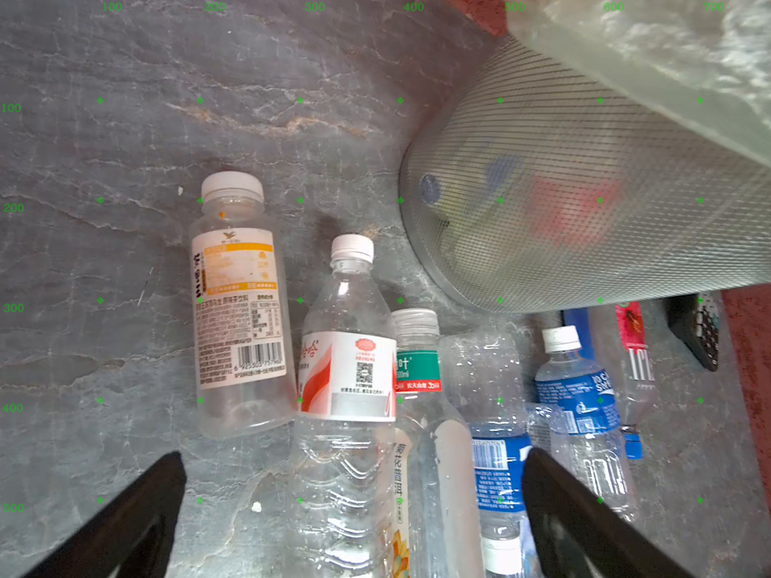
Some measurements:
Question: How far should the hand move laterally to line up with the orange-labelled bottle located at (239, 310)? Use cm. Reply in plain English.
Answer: To line the gripper up with the orange-labelled bottle located at (239, 310), it needs to move 6 cm to the left.

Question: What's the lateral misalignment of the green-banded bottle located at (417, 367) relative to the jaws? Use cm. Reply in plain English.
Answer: The left/right displacement of the green-banded bottle located at (417, 367) relative to the tool tip is 5 cm to the right.

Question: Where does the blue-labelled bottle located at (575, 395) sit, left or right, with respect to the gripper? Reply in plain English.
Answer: Relative to my fingers, the blue-labelled bottle located at (575, 395) is on my right.

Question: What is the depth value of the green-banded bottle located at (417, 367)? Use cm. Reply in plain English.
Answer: The camera sees the green-banded bottle located at (417, 367) at a depth of 25 cm.

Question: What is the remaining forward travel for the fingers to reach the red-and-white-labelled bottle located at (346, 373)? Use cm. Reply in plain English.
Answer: The approach-axis offset between the TCP and the red-and-white-labelled bottle located at (346, 373) is 10 cm.

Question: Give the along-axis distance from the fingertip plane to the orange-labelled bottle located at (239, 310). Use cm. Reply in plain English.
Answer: Only counting the approach direction, the orange-labelled bottle located at (239, 310) is forward of the fingertip plane by 10 cm.

